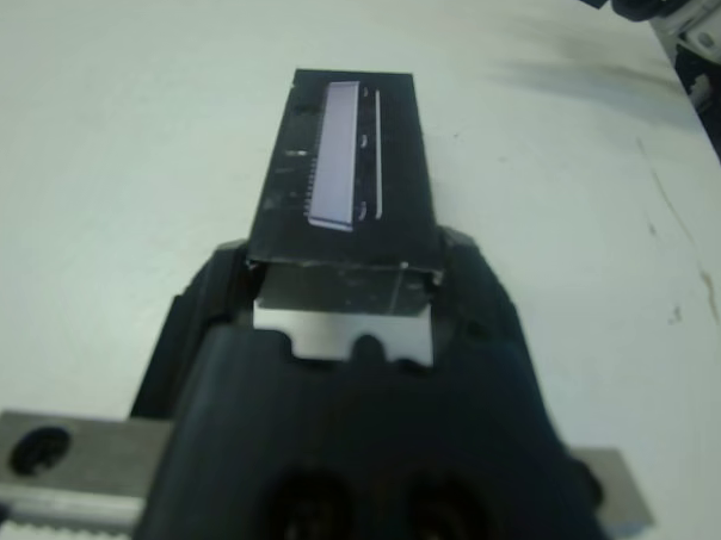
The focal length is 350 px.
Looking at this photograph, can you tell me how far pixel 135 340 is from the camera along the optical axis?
144 millimetres

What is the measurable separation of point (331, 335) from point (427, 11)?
301 mm

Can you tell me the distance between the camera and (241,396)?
0.048m

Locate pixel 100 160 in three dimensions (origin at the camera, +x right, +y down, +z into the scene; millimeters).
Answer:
(-149, -63, 193)

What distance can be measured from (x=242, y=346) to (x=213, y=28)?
31.2 centimetres

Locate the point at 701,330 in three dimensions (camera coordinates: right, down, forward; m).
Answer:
(0.158, 0.028, 0.169)

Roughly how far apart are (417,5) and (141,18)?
0.755 feet

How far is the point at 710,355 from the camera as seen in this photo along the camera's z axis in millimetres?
162

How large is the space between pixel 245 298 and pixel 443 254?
0.053 m

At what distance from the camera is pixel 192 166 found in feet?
0.642

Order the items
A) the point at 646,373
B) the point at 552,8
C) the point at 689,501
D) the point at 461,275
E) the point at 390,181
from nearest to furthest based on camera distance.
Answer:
the point at 461,275
the point at 390,181
the point at 689,501
the point at 646,373
the point at 552,8

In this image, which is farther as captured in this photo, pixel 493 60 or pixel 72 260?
pixel 493 60

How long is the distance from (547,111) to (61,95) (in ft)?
1.062

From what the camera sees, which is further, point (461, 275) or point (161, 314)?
point (161, 314)

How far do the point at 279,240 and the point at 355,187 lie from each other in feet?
0.100

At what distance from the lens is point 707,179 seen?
0.222 meters

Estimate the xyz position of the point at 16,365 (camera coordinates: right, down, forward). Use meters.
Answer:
(-0.141, 0.039, 0.134)

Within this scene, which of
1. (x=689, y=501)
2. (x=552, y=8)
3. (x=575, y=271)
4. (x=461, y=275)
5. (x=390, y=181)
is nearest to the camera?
(x=461, y=275)

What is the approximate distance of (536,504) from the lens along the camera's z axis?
0.042m

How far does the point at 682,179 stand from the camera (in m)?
0.219

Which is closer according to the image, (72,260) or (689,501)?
(689,501)

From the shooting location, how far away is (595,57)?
0.929 ft

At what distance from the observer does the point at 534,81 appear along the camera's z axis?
26.0 cm
